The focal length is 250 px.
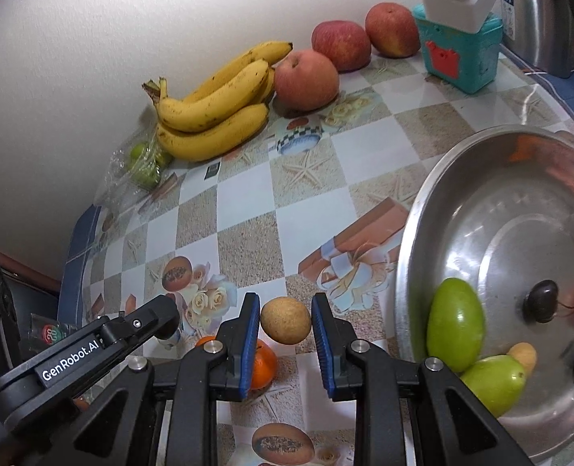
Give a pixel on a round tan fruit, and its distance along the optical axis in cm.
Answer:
(285, 320), 11.4 cm

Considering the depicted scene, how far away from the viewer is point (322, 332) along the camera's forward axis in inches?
3.38

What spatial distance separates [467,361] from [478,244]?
82 millimetres

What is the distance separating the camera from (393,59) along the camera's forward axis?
0.786 feet

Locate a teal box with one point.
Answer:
(460, 50)

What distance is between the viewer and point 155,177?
33.5 centimetres

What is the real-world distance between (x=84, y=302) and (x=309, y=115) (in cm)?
50.8

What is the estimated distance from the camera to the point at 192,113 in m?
0.257

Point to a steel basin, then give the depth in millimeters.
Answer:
(437, 217), 140 millimeters

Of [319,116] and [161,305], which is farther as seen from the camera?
[319,116]

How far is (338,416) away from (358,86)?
0.319 m

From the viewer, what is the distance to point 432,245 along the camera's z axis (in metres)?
0.139

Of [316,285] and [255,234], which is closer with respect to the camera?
[316,285]

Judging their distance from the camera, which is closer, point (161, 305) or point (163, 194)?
point (161, 305)

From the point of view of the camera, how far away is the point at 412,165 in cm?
17.8

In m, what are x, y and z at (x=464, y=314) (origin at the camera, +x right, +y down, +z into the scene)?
(0.095, 0.043, 0.102)

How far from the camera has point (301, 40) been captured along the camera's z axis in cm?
28.3

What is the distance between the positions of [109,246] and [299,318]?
15.55 inches

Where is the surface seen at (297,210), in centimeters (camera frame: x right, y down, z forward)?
(0.9, -1.9, 21.0)

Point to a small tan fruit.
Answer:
(523, 356)

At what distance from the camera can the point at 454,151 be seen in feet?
0.439
